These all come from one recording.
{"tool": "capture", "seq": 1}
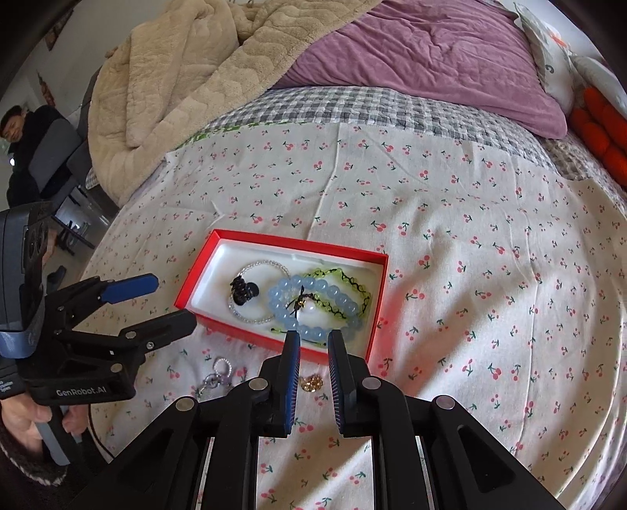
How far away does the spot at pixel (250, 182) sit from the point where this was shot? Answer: The z-distance from the camera to the spot at pixel (250, 182) is 32.8 centimetres.
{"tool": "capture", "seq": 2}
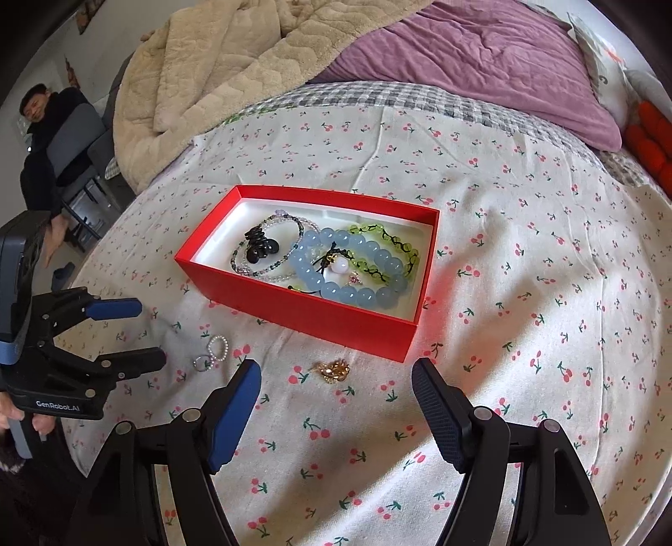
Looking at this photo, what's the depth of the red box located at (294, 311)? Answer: The z-distance from the camera to the red box located at (294, 311) is 15.7 centimetres.
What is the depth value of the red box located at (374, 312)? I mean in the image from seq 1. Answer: The distance between the lens and the red box located at (374, 312) is 18.4 centimetres.
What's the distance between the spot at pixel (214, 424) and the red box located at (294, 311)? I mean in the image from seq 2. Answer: The estimated distance from the red box located at (294, 311) to the spot at pixel (214, 424) is 9.6 centimetres.
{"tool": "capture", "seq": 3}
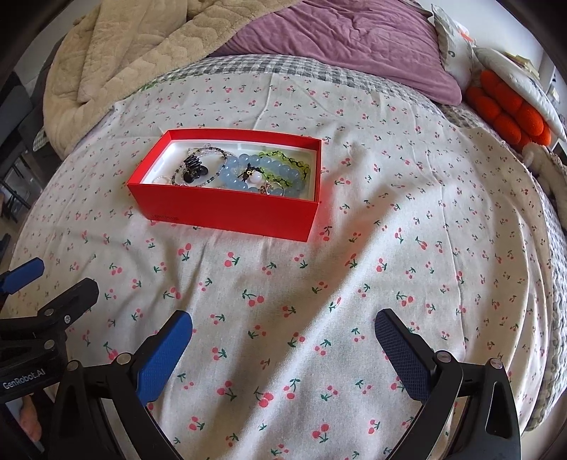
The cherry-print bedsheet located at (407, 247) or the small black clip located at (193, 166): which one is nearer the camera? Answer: Measured from the camera, the closer of the cherry-print bedsheet located at (407, 247) and the small black clip located at (193, 166) is the small black clip.
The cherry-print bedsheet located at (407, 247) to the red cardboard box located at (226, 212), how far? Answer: The cherry-print bedsheet located at (407, 247) and the red cardboard box located at (226, 212) sit about 18.5 centimetres from each other.
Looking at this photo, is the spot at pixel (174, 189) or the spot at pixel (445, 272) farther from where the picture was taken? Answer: Between the spot at pixel (174, 189) and the spot at pixel (445, 272), the more distant from the lens is the spot at pixel (445, 272).
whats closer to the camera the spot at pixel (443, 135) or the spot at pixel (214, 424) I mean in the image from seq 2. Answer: Looking at the spot at pixel (443, 135) and the spot at pixel (214, 424), the camera sits closer to the spot at pixel (214, 424).
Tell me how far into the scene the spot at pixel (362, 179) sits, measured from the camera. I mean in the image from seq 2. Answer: The distance between the lens and the spot at pixel (362, 179) is 26.2 centimetres.
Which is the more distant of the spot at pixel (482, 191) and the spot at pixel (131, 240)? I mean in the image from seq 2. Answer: Given the spot at pixel (482, 191) and the spot at pixel (131, 240), the farther one from the lens is the spot at pixel (131, 240).
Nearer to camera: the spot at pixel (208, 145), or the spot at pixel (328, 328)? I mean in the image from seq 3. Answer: For the spot at pixel (208, 145) versus the spot at pixel (328, 328), closer to the camera is the spot at pixel (328, 328).
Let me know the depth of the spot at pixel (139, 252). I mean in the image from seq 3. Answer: The estimated depth of the spot at pixel (139, 252) from the camera is 18.8 centimetres.
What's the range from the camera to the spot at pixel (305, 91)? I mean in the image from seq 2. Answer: Looking through the camera, the spot at pixel (305, 91) is about 40.5 centimetres away.
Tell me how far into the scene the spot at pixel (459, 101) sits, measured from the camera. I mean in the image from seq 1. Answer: The spot at pixel (459, 101) appears at a camera distance of 36.2 centimetres.
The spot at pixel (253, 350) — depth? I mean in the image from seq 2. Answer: Relative to the camera, the spot at pixel (253, 350) sits at a depth of 18.0 centimetres.
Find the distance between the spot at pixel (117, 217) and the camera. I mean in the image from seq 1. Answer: As far as I can tell, the spot at pixel (117, 217) is 47.2 centimetres from the camera.
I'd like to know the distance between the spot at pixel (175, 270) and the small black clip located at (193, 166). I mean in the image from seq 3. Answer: The distance separating the spot at pixel (175, 270) and the small black clip located at (193, 166) is roughly 9.9 centimetres.
